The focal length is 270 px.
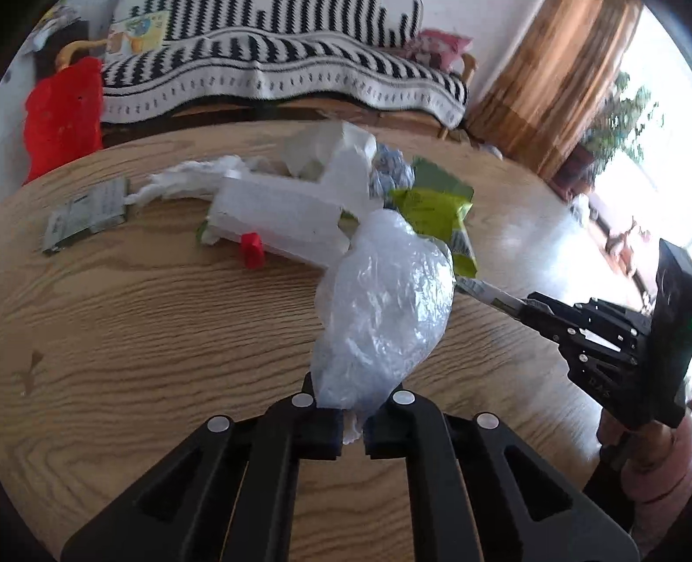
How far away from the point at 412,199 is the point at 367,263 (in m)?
0.13

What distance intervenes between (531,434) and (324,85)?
37.83 inches

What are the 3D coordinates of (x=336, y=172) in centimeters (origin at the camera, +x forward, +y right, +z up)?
(18.3, -0.7, 7.8)

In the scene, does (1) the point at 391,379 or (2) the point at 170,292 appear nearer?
(1) the point at 391,379

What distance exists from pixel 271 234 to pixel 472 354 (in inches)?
6.63

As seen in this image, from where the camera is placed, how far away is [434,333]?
0.297 feet

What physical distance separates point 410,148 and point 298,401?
37.4 centimetres

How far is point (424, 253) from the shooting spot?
0.317 feet

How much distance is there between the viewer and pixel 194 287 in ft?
0.53

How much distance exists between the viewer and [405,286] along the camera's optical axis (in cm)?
9.4

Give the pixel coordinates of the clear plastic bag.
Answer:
[382, 307]

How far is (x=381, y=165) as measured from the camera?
25.1cm

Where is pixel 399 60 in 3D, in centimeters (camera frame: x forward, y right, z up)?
(76.8, 20.6, 85.9)

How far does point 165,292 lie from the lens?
153 mm

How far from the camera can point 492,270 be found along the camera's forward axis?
0.24 m

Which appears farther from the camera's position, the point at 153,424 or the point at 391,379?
the point at 153,424

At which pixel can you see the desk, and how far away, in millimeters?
(150, 338), 133 millimeters

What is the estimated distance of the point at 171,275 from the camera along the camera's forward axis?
15.9cm

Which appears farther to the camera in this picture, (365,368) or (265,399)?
(265,399)
